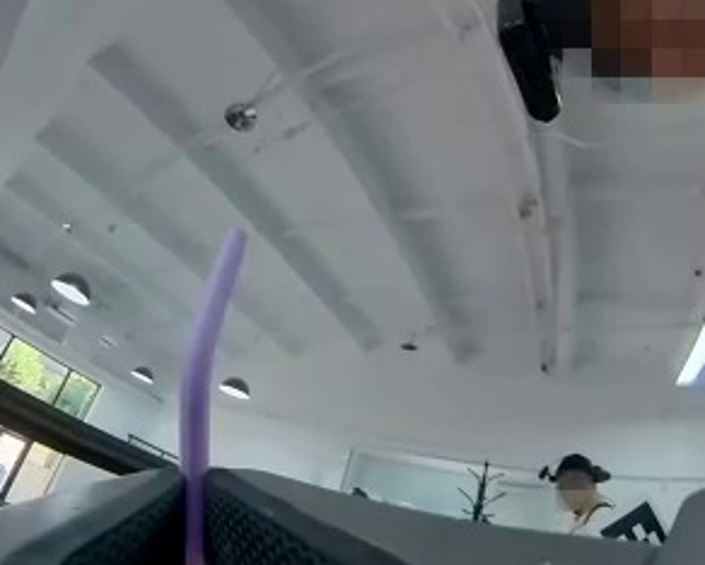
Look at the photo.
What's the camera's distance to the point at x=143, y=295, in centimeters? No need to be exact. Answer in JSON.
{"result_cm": 560}
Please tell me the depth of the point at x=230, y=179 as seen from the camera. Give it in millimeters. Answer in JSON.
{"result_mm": 3731}
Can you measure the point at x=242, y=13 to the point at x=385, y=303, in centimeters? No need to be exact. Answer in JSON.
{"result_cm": 387}
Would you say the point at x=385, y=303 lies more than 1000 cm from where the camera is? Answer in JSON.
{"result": false}
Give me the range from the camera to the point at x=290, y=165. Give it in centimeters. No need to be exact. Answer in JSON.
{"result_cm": 353}
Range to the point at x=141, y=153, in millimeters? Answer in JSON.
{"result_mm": 3378}
